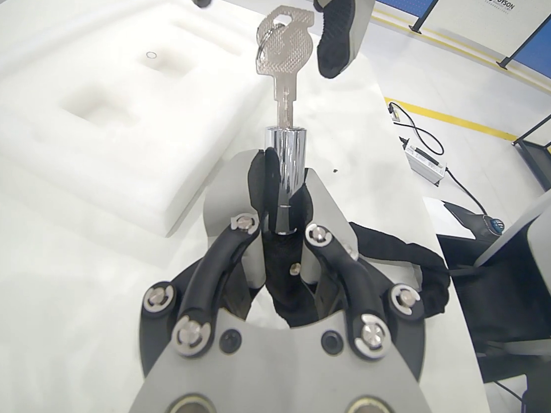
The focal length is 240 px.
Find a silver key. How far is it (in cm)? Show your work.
Position in the image: (285, 50)
Opposite edges: (256, 65), (301, 67)
Size in pixels = sqrt((301 - 256)^2 + (67 - 65)^2) = 45 px
True size ≈ 1.9 cm
Distance from the camera = focal length * true size / size in pixels = 240 * 1.9 / 45 = 10.1 cm
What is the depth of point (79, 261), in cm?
15.5
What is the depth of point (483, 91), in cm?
212.2
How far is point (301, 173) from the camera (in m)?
0.11
